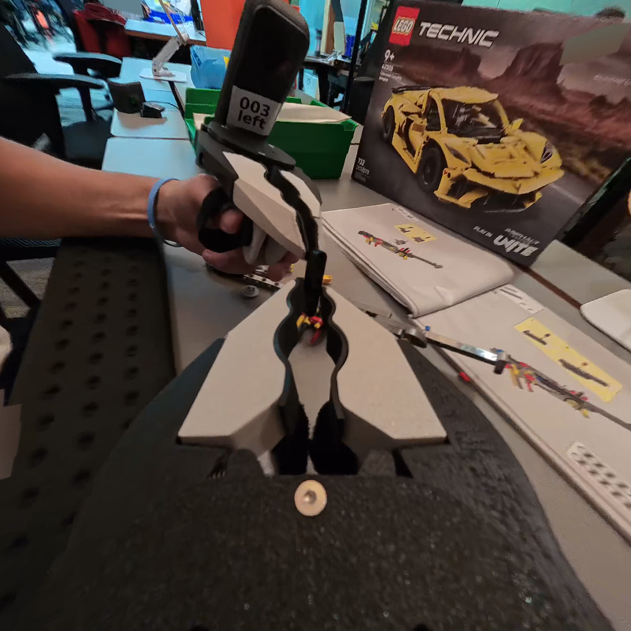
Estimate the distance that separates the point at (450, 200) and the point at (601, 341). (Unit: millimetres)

293 mm

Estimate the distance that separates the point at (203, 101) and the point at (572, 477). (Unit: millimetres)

790 mm

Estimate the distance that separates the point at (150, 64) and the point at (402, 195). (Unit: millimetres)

1504 mm

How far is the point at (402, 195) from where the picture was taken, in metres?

0.517 m

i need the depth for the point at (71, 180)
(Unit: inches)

10.5 in

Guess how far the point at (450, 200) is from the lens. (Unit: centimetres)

46.0 cm

